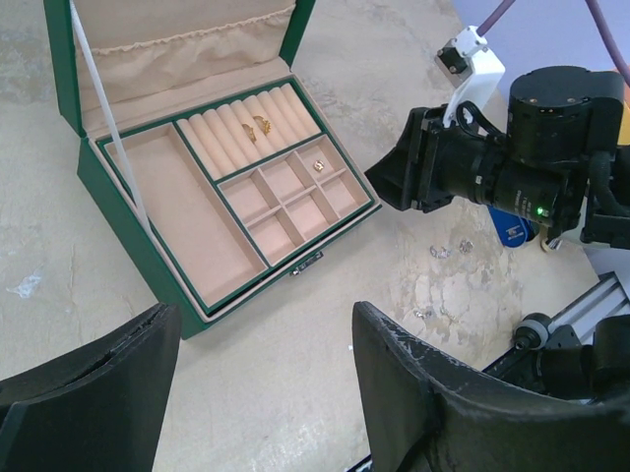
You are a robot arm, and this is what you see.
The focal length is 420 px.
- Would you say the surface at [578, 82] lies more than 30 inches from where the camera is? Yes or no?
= no
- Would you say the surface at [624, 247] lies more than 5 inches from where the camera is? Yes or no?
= yes
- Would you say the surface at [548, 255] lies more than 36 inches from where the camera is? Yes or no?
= no
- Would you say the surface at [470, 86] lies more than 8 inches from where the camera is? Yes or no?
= yes
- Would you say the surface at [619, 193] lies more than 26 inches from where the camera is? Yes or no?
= no
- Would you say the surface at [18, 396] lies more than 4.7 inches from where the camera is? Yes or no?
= no
